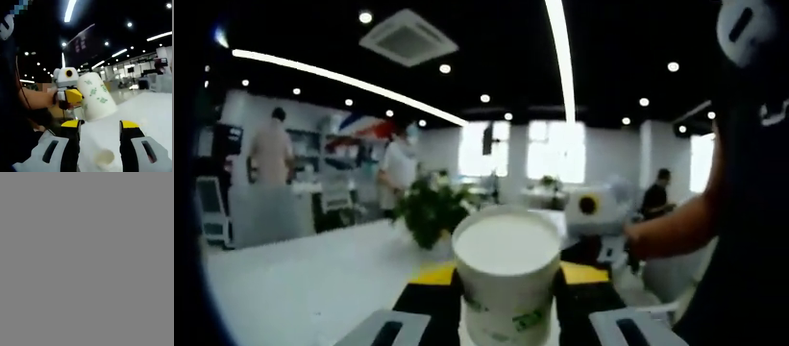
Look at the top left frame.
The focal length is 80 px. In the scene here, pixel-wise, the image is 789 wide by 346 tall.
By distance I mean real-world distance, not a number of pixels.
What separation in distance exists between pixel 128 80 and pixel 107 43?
3734 millimetres

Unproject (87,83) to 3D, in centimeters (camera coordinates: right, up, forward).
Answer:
(0.3, 0.5, 13.5)

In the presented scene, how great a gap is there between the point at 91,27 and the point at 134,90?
4820 millimetres

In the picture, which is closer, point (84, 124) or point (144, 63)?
point (84, 124)

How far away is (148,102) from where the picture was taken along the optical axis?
0.578m

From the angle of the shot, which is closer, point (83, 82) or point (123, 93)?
point (83, 82)

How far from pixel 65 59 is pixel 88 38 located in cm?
43.7

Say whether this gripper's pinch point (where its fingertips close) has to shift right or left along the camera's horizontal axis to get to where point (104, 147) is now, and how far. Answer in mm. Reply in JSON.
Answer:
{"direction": "right", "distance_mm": 44}

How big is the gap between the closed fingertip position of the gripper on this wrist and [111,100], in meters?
0.034

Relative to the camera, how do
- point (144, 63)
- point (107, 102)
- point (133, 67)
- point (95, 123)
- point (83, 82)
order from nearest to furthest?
1. point (107, 102)
2. point (83, 82)
3. point (95, 123)
4. point (133, 67)
5. point (144, 63)

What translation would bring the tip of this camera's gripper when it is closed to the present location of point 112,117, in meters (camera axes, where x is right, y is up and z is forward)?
(0.187, -0.212, 0.454)

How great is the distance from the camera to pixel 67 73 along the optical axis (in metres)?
0.242

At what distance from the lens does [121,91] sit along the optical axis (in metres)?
4.825

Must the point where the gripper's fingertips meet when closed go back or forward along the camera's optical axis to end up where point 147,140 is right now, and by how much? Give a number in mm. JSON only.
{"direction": "back", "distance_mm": 81}

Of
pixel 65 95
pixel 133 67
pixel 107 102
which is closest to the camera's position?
pixel 107 102

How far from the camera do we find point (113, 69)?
19.294 feet

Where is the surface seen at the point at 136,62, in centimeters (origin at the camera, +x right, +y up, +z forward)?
(387.5, 192.2, 474.4)

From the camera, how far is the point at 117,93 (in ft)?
15.065

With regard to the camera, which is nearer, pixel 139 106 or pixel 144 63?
pixel 139 106

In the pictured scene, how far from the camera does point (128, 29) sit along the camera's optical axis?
78.67 inches

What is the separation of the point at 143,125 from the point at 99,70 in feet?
20.351

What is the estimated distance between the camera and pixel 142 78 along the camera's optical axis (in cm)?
343.8

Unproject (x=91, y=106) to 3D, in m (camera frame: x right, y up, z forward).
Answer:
(0.008, -0.033, 0.122)

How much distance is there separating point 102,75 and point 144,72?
3429 mm

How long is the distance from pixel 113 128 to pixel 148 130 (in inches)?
9.36

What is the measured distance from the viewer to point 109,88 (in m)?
5.274

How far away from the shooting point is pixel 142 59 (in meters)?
4.302
